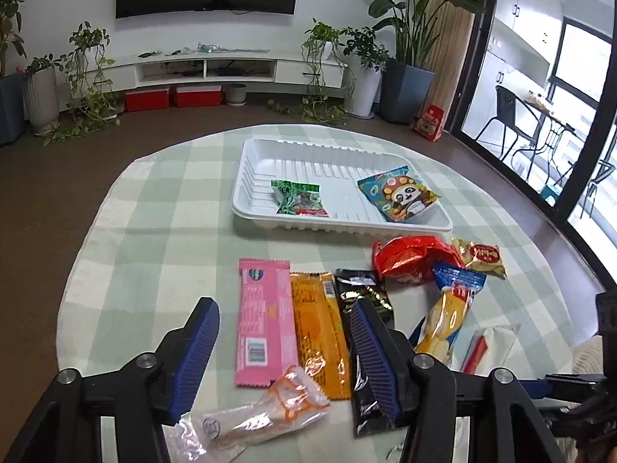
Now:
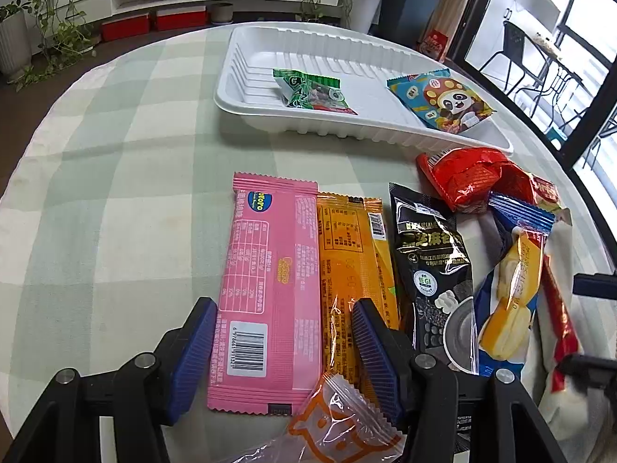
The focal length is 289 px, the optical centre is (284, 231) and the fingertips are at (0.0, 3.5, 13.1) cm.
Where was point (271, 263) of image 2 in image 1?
[265, 308]
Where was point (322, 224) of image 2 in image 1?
[293, 291]
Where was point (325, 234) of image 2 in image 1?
[295, 297]
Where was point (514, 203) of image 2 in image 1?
[449, 269]
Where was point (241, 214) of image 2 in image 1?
[245, 282]
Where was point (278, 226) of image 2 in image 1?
[268, 288]
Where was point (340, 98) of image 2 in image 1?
[318, 200]
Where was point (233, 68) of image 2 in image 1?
[243, 180]
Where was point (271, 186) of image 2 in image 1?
[262, 265]
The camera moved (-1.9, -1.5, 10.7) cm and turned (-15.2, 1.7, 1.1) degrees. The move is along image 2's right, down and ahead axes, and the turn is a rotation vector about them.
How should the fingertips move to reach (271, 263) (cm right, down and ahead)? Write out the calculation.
In image 1: (265, 308)
Lens distortion: too large to triangulate
Depth ≈ 13.2 cm
Right of the camera = (x - centre x) × depth / focal length = (271 - 284) × 13.2 / 289 = -0.6 cm
Down from the camera = (y - centre y) × depth / focal length = (263 - 231) × 13.2 / 289 = 1.5 cm
Offset = (right, down, depth) - fingertips = (-0.6, 1.5, 13.2) - (0.0, 3.5, 13.1) = (-0.6, -2.0, 0.1) cm
Between the fingers? no
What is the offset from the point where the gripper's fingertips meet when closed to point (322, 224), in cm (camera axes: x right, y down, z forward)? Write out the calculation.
In image 1: (293, 291)
Lens distortion: small
With the camera's turn undone = (293, 291) rotated by (15.2, -1.7, -1.1) degrees = (285, 213)
Parallax in x = 285 - 322 = -37 px
Pixels from centre = 285 - 284 = 1 px
Depth = (focal length × move right - pixels from centre × move ahead) / parallax = (289 × (-1.9) - 1 × 10.7) / (-37) = (-549.1 - 10.7) / (-37) = -559.8 / (-37) = 15.1 cm
Right of the camera = (x - centre x) × depth / focal length = (322 - 284) × 15.1 / 289 = 2.0 cm
Down from the camera = (y - centre y) × depth / focal length = (224 - 231) × 15.1 / 289 = -0.4 cm
Offset = (right, down, depth) - fingertips = (2.0, -0.4, 15.1) - (0.0, 3.5, 13.1) = (2.0, -3.9, 2.0) cm
Between the fingers? no
